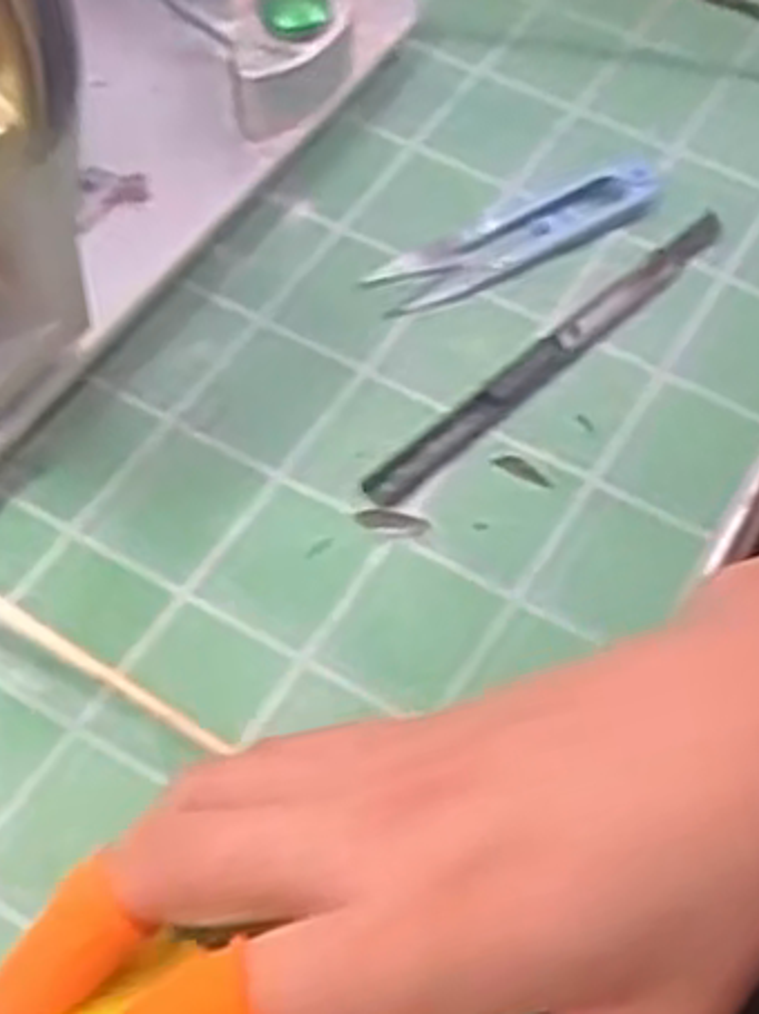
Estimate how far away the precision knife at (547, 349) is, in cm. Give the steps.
Opposite edges: (370, 501), (719, 217)
Physical size parallel to the image plane ~ 13.8 cm
Apparent size = sqrt((719 - 370)**2 + (501 - 217)**2) = 450 px
Focal length ~ 1490 px
Depth = focal length * physical size / apparent size = 1490 * 13.8 / 450 = 45.7 cm
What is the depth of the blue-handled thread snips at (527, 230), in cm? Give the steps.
Opposite edges: (387, 312), (659, 189)
Physical size parallel to the image plane ~ 9.6 cm
Apparent size = sqrt((659 - 387)**2 + (312 - 189)**2) = 299 px
Depth = focal length * physical size / apparent size = 1490 * 9.6 / 299 = 47.8 cm
